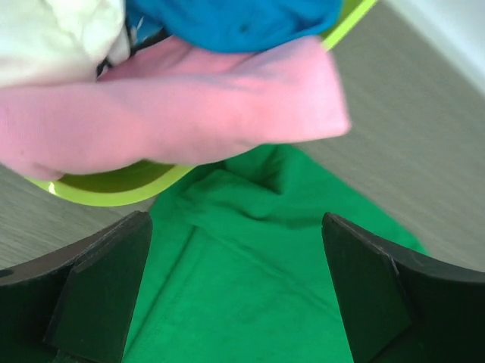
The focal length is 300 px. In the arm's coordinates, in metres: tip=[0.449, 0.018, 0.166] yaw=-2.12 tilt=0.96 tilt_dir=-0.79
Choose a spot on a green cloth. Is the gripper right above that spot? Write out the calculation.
Green cloth: at (236, 290)
Going straight down, the gripper lands at: (190, 208)
Offset right in the image ≈ 0.047 m
Offset up in the image ≈ -0.081 m
Image right, in the arm's axes = (cos(yaw), sin(yaw)) = (cos(-2.12), sin(-2.12)) = (-0.522, -0.853)
Image up, in the arm's axes = (-sin(yaw), cos(yaw)) = (0.853, -0.522)
Move = offset right · image right + offset up · image up = 0.047 · (-0.522, -0.853) + (-0.081) · (0.853, -0.522) = (-0.094, 0.002) m
New position = tip + move = (0.449, 0.018) + (-0.094, 0.002) = (0.355, 0.020) m
Length of the move = √((-0.094)² + 0.002²) = 0.094 m
Lined up (within 0.02 m)? 0.094 ≥ 0.02, so no
